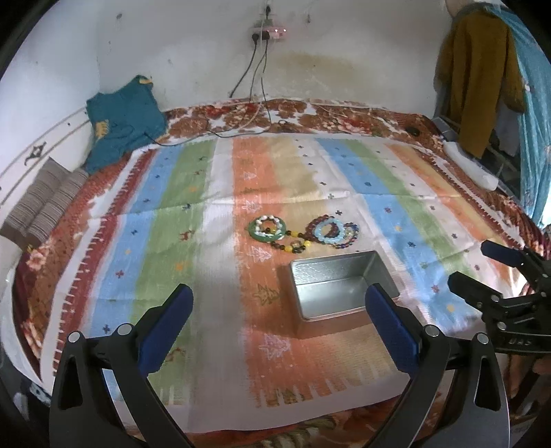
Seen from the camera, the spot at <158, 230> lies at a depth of forty centimetres.
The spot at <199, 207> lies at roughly forty-five centimetres from the camera.
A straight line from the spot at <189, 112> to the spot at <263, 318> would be one hundred two centimetres long.
